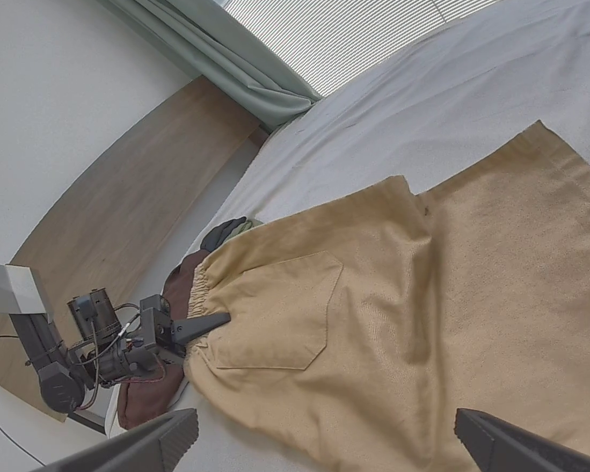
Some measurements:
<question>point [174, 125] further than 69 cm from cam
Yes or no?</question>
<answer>yes</answer>
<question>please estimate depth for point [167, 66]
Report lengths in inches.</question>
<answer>about 48.5 in</answer>
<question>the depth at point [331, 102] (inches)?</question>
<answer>about 38.9 in</answer>
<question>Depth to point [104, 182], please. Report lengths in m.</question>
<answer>about 0.912 m</answer>
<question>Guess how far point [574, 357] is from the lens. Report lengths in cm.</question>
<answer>about 8.8 cm</answer>
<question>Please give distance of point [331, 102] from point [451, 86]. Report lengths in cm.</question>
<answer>about 64.7 cm</answer>
